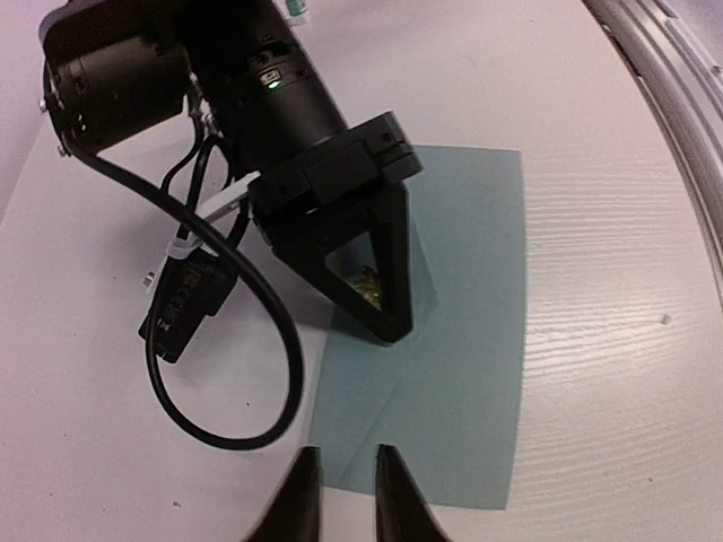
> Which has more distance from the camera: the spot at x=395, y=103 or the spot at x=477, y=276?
The spot at x=395, y=103.
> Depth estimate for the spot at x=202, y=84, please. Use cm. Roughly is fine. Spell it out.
Sixteen centimetres.
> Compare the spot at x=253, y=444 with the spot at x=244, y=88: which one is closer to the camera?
The spot at x=244, y=88.
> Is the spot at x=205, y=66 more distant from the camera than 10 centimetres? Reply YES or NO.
YES.
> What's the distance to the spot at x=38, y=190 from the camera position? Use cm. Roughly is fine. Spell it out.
Thirty-five centimetres.
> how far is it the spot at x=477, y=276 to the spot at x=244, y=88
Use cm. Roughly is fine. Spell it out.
Sixteen centimetres.
